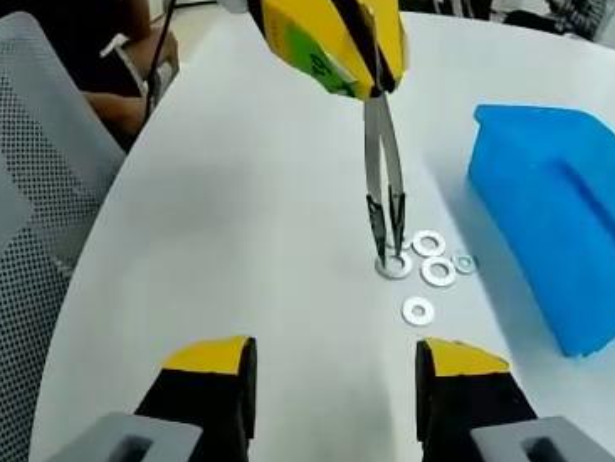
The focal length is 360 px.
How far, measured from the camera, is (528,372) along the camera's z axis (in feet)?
0.447

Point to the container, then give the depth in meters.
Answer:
[592,222], 0.194 meters

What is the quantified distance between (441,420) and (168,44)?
3.226ft

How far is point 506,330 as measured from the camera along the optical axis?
153 millimetres

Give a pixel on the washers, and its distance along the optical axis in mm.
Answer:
(425, 269), 182 mm

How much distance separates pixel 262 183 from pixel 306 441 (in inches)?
6.31

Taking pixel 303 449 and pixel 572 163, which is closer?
pixel 303 449

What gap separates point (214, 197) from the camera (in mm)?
225

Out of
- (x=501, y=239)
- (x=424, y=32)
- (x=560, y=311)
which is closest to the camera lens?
(x=560, y=311)

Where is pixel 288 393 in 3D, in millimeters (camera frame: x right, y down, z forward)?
(-9, 70, 140)

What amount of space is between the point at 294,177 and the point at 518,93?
0.298 meters

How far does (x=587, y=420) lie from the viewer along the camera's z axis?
11.1cm

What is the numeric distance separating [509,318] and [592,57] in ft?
2.357

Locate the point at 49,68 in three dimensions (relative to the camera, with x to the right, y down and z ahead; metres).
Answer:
(-0.195, -0.109, 0.190)

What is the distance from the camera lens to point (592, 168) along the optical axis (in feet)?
0.685

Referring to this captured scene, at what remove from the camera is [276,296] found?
0.573 feet

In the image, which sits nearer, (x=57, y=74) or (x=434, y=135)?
(x=57, y=74)

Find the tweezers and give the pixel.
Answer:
[383, 167]

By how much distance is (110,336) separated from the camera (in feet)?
0.508

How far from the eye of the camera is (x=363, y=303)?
0.559 feet
